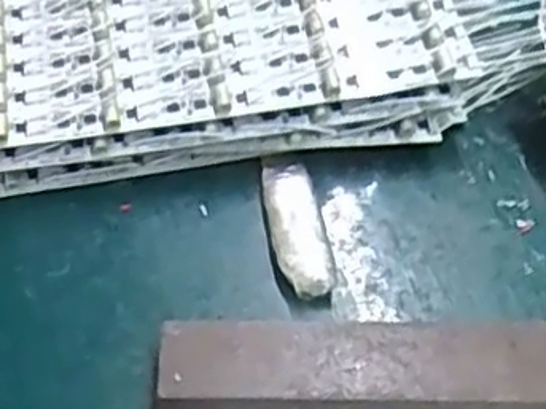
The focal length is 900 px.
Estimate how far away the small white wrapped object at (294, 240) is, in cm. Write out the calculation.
Endpoints: (277, 161), (314, 302)
Real span ≈ 5.9 cm
Apparent span = √((314 − 277)² + (302 − 161)²) = 146 px
Depth = focal length × real span / apparent span = 900 × 5.9 / 146 = 36.4 cm
